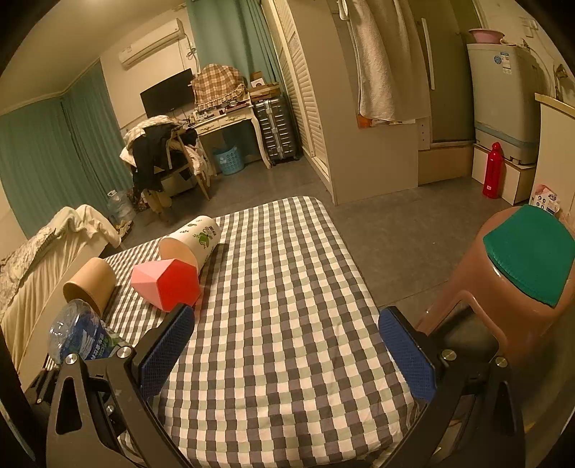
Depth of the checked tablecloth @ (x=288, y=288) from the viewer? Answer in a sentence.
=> Along the camera's viewing axis, the checked tablecloth @ (x=288, y=288) is 0.239 m out.
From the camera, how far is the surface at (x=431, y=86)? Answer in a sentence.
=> In camera coordinates, the surface at (x=431, y=86) has a depth of 0.883 m.
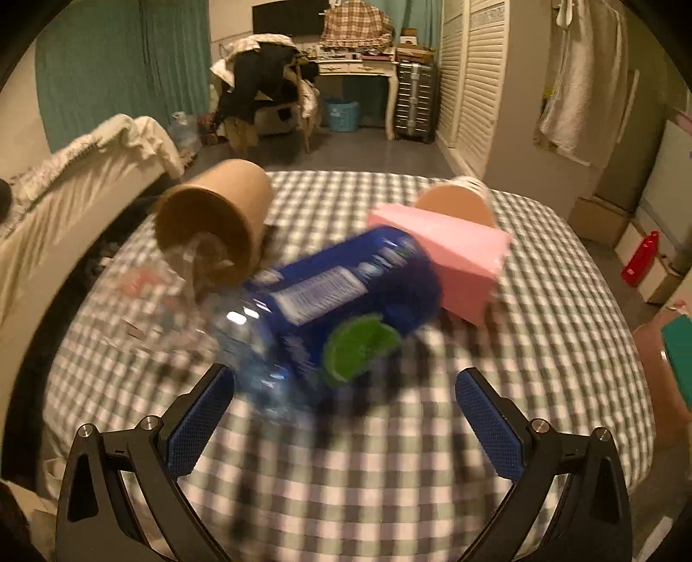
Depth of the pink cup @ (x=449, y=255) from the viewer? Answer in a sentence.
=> Along the camera's viewing axis, the pink cup @ (x=449, y=255) is 0.146 m out.
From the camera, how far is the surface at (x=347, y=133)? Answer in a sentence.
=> In camera coordinates, the surface at (x=347, y=133) has a depth of 2.046 m.
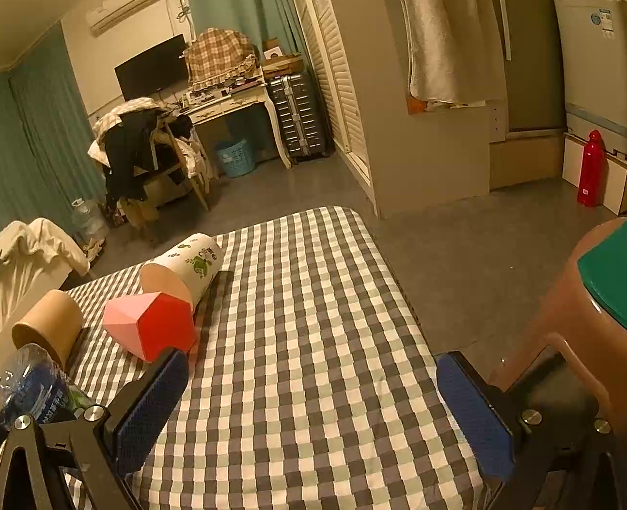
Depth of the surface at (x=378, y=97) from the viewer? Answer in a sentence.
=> Along the camera's viewing axis, the surface at (x=378, y=97) is 1.020 m out.
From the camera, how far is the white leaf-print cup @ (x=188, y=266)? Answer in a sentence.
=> In camera coordinates, the white leaf-print cup @ (x=188, y=266) has a depth of 0.272 m.
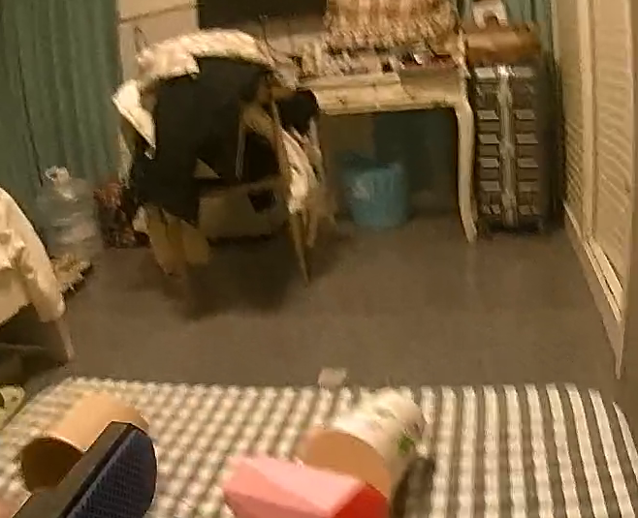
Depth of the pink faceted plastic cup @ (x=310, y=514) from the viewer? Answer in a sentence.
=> Along the camera's viewing axis, the pink faceted plastic cup @ (x=310, y=514) is 0.331 m out.
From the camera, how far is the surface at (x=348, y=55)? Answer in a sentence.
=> In camera coordinates, the surface at (x=348, y=55) has a depth of 2.471 m.
